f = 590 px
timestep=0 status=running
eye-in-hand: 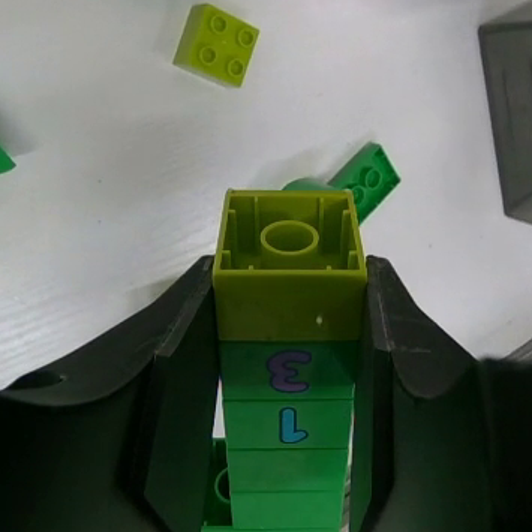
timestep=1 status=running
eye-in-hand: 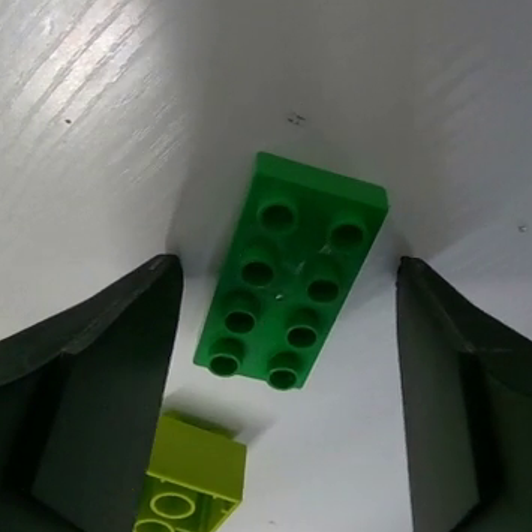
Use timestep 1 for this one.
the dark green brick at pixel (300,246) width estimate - 30 mm.
